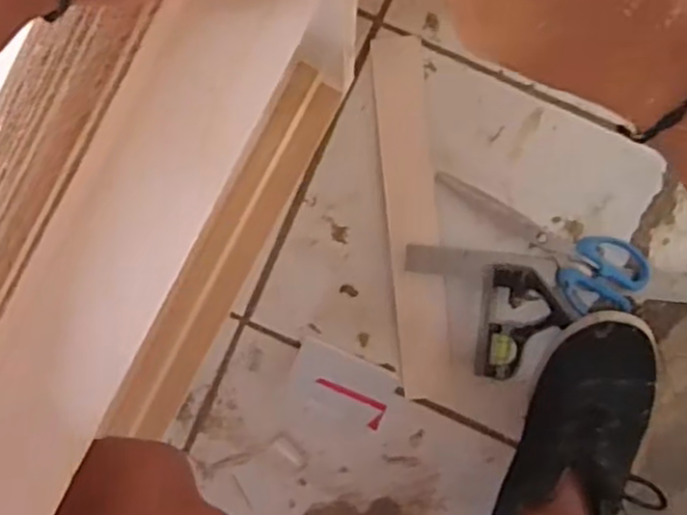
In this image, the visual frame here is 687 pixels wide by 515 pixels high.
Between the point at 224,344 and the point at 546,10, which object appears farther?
the point at 224,344

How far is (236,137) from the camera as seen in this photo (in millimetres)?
285

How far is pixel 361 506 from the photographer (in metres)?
0.680

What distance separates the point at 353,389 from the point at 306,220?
0.528 ft

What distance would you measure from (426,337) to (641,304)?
204 mm

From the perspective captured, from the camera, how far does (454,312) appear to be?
67.5 cm

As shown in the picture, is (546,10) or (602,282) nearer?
(546,10)

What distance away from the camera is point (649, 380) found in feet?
2.087

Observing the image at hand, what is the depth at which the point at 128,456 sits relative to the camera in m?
0.443

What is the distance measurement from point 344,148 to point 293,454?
0.290 metres

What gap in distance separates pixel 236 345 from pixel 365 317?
123mm

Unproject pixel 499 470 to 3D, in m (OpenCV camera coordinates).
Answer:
(0.145, 0.197, 0.676)

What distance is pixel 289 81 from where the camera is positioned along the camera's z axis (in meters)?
0.605

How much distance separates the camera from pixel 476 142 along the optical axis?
0.666 metres

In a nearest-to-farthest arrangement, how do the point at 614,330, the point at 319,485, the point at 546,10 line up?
the point at 546,10 < the point at 614,330 < the point at 319,485

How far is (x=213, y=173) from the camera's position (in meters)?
0.286

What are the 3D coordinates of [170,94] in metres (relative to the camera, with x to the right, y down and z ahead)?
(-0.067, -0.063, 0.284)

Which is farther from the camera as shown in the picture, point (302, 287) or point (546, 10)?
point (302, 287)

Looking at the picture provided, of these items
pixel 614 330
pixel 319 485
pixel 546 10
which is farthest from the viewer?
pixel 319 485

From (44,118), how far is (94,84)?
0.022 meters

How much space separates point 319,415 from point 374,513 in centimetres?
10.7

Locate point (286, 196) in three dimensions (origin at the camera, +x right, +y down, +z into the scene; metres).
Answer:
(-0.052, -0.055, 0.656)

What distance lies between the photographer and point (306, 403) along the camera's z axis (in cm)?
66.7
